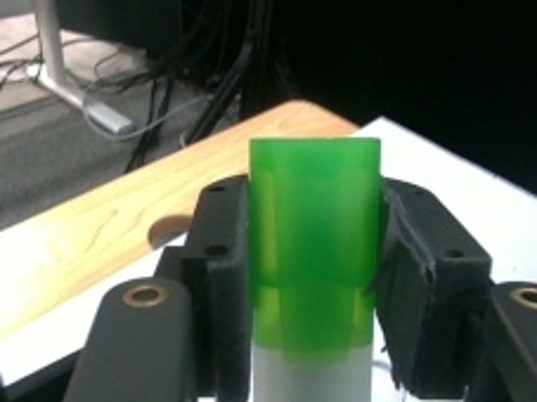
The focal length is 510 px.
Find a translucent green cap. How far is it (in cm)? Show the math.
Location: (313, 176)
Opposite edges: (315, 140), (315, 360)
Apparent size = 360 - 140 = 220 px
Real size: about 4.4 cm
Distance = focal length * real size / apparent size = 510 * 4.4 / 220 = 10.2 cm
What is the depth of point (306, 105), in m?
0.571
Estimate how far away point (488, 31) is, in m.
0.956
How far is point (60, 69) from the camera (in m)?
1.627
